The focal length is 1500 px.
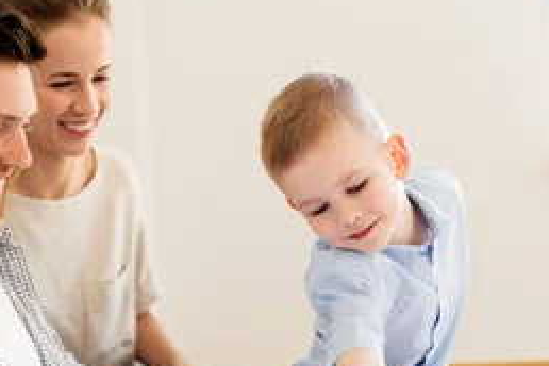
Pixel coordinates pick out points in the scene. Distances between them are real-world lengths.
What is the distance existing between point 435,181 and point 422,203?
99mm

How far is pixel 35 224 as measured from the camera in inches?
86.3

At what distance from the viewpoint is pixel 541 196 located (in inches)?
148

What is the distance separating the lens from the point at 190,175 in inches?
148

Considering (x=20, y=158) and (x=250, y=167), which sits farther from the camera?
(x=250, y=167)

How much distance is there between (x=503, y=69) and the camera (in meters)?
3.74

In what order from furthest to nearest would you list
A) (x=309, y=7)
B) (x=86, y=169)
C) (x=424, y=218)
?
(x=309, y=7), (x=86, y=169), (x=424, y=218)

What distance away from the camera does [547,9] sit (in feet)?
12.2

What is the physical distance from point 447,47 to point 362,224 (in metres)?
2.01

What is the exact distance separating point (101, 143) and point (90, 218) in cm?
125

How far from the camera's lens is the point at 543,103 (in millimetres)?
3740

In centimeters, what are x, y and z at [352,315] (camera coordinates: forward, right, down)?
(173, 9, 15)

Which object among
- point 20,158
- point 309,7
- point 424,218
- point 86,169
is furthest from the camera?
point 309,7

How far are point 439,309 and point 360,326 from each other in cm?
23

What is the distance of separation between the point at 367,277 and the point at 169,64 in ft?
6.61

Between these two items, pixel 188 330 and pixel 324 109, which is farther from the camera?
pixel 188 330

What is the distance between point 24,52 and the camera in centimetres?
157

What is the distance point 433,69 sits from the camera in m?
3.73

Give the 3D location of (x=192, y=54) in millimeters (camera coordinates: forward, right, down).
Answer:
(3732, -204, -321)

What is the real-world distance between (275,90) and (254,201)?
281mm

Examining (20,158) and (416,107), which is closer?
(20,158)

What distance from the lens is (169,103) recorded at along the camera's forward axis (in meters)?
3.74

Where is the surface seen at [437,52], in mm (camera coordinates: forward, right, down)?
(3729, 401, -323)
